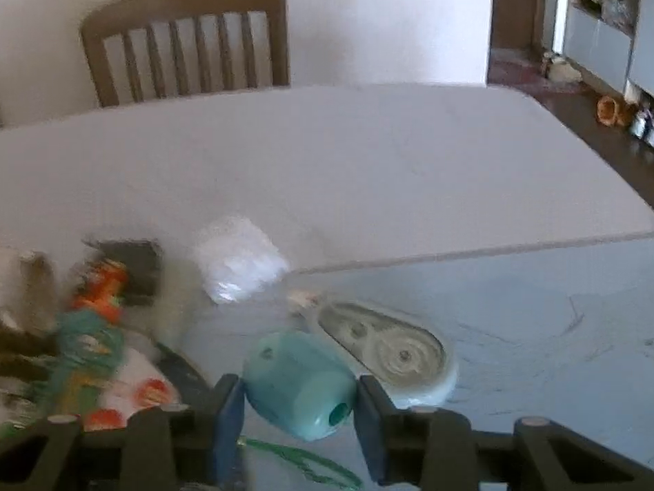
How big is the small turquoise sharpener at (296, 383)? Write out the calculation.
Real size ≈ 3.3 cm
Edges: (253, 349), (343, 421)
Size in the image = √((343 − 253)² + (421 − 349)²) = 115 px
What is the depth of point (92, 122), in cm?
50.5
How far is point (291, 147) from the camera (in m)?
0.425
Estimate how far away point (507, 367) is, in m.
0.243
